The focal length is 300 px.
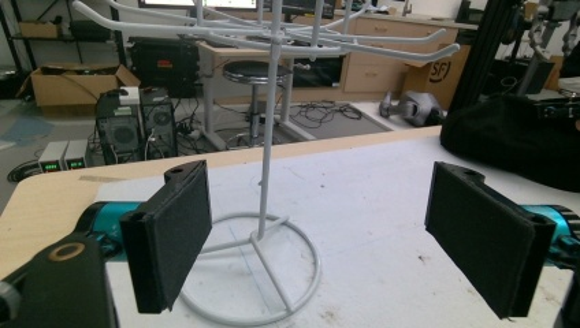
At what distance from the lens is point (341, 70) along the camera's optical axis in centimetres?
294.6

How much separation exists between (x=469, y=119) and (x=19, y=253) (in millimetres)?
668

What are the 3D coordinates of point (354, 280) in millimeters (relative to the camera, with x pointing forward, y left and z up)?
(279, -61, -110)

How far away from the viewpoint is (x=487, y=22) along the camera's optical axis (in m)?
1.528

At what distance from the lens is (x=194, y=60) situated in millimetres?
2680

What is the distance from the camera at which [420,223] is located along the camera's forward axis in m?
0.364

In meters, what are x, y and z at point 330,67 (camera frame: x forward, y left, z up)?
(2.933, -0.396, 0.955)

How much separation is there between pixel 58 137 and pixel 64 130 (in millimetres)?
104

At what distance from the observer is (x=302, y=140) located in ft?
6.753

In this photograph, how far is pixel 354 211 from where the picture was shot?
1.229ft

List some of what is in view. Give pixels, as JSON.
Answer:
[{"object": "white wire rack", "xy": [268, 137]}]

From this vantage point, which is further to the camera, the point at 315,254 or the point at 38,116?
the point at 38,116

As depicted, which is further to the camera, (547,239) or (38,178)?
(38,178)

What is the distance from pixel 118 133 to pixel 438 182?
150.8cm

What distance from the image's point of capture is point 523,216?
0.215 feet

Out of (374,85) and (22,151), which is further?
(374,85)

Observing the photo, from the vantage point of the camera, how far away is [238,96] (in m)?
2.747

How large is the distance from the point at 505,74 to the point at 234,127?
9.738 feet
